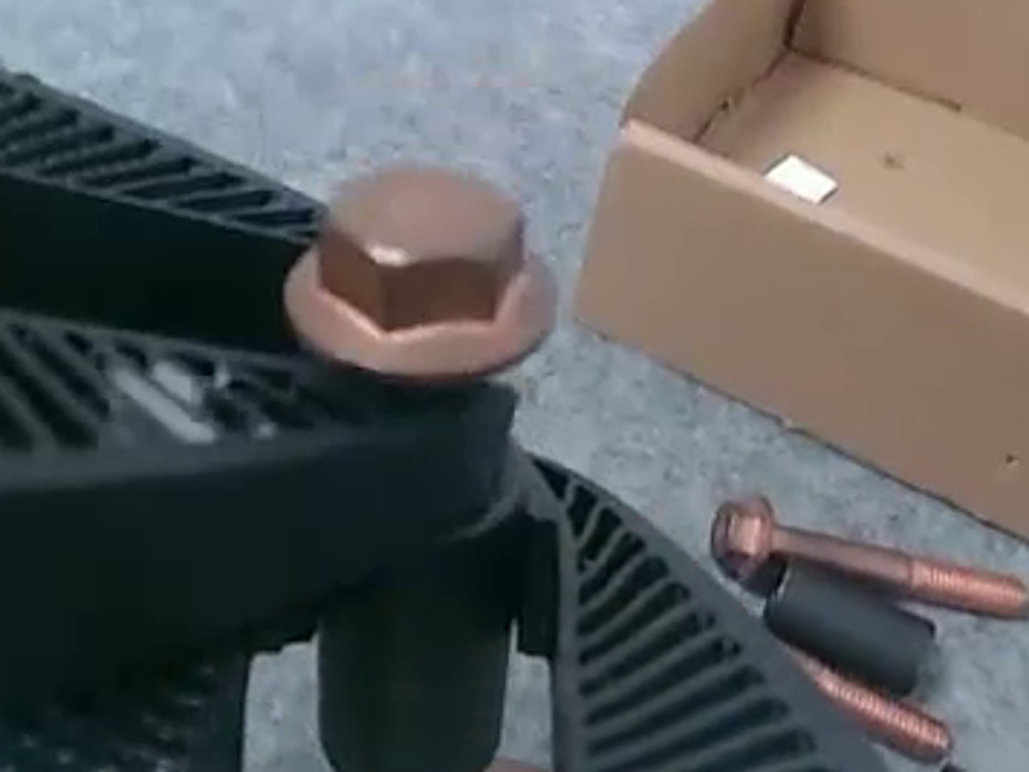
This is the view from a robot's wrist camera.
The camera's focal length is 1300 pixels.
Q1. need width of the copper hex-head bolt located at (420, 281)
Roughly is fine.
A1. 22 mm or so.

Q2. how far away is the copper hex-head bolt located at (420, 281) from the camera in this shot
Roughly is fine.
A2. About 103 mm.

